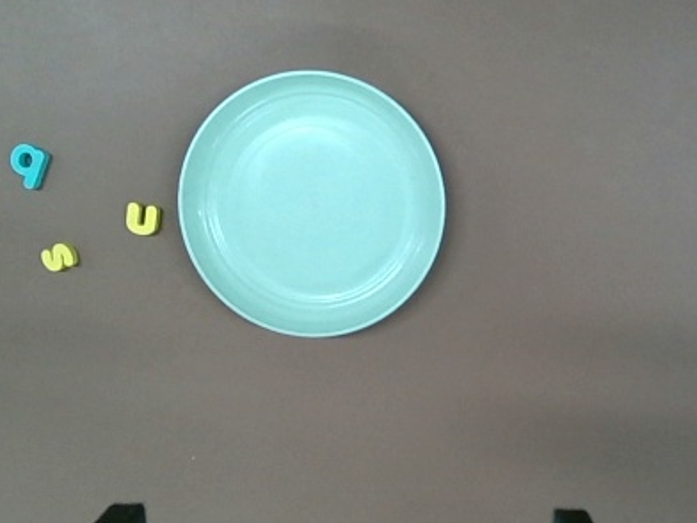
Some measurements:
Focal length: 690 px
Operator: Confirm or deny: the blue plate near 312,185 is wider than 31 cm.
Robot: Nope.
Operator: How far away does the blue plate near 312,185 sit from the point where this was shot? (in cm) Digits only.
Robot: 52.9
